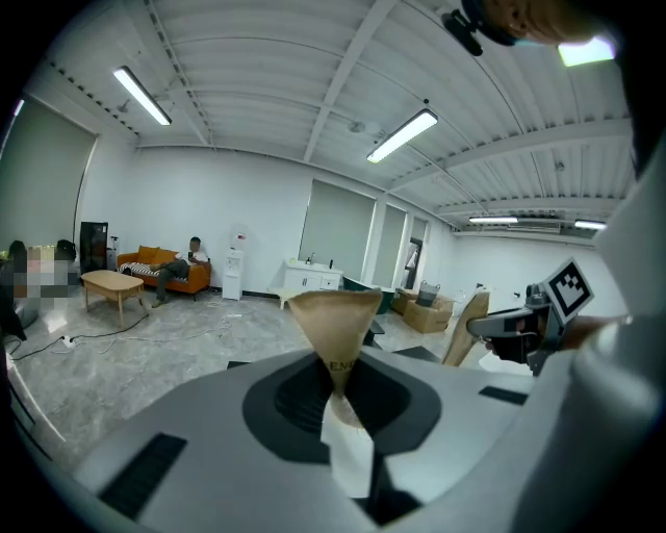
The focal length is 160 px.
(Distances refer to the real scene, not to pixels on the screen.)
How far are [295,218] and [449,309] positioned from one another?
3575 millimetres

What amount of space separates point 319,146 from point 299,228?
1553 mm

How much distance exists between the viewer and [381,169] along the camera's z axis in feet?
8.906

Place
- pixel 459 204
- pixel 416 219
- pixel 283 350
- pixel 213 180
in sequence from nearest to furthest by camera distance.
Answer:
1. pixel 283 350
2. pixel 213 180
3. pixel 459 204
4. pixel 416 219

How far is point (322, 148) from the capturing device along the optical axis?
2.378 meters

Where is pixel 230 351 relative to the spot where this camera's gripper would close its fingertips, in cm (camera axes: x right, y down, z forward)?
(-101.7, 76.6, 116.7)

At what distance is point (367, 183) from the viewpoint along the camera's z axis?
10.055ft

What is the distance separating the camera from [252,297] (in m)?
2.742

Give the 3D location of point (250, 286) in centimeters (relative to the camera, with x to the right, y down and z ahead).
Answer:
(-158.6, 35.8, 278.9)

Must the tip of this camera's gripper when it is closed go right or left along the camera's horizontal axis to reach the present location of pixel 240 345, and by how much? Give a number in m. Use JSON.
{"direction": "left", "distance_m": 0.977}

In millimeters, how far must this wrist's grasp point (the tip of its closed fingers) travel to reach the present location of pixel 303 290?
2609

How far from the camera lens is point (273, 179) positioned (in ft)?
8.650

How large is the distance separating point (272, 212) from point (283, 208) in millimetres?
229

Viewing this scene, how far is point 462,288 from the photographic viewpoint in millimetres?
3943

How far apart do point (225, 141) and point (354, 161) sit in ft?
8.090

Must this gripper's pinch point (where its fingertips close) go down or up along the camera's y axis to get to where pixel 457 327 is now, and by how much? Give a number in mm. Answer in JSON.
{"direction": "down", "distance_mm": 45}

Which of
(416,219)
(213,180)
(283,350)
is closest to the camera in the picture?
(283,350)

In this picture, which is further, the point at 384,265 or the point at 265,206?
the point at 384,265

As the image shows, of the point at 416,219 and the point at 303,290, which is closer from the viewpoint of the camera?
the point at 303,290

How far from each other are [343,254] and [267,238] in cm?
159.4

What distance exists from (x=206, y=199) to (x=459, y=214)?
5.825 m

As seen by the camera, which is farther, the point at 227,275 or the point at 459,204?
the point at 459,204

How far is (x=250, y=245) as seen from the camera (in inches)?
105.90

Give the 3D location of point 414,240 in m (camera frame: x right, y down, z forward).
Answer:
(2.246, -0.750, 4.021)

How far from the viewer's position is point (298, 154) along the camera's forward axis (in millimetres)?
2538

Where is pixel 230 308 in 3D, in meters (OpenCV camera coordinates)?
(-1.569, 0.620, 2.114)

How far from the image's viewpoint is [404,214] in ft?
12.327
